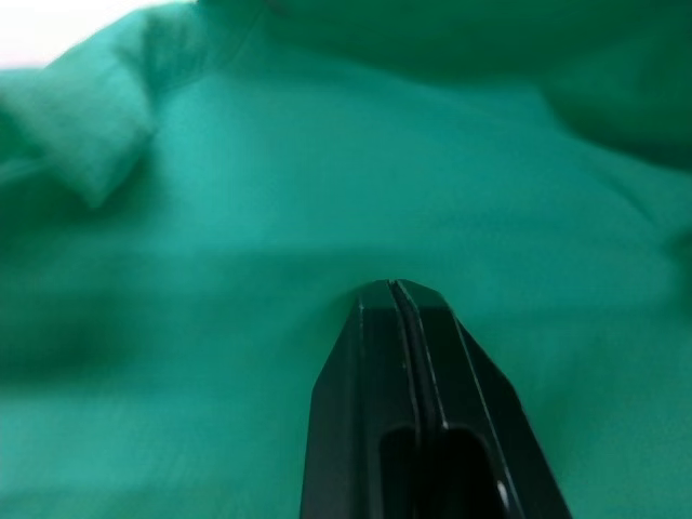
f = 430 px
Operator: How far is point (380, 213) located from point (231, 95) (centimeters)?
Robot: Around 5 cm, point to point.
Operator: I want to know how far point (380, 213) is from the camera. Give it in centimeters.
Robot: Somewhere near 11 cm.
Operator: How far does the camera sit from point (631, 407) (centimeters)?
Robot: Around 9 cm.
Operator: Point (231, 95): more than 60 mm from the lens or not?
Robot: yep
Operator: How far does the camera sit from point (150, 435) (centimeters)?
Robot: It's about 8 cm away.
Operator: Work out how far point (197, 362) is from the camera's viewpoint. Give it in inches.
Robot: Roughly 3 in.
